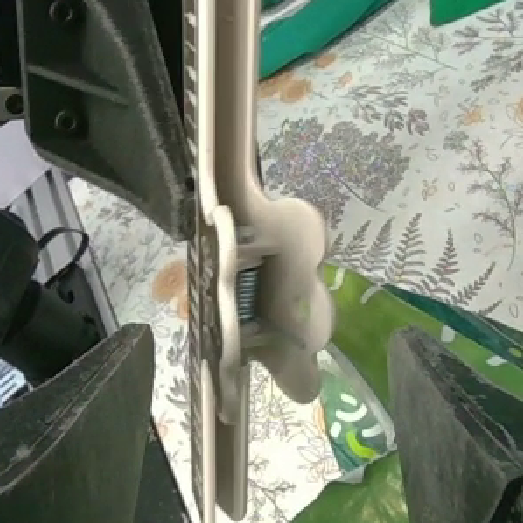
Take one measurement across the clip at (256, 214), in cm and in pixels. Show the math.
Physical size: about 2.5 cm
Endpoints: (196, 215), (320, 213)
Size in pixels = sqrt((320 - 196)^2 + (215 - 213)^2) = 124 px
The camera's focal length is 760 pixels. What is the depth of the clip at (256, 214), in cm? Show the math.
Distance from the camera = focal length * physical size / size in pixels = 760 * 2.5 / 124 = 15.3 cm
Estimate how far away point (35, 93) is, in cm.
20.8
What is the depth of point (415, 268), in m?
0.469
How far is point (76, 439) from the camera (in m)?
0.092
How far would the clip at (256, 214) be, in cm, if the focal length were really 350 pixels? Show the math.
Distance from the camera = focal length * physical size / size in pixels = 350 * 2.5 / 124 = 7.1 cm
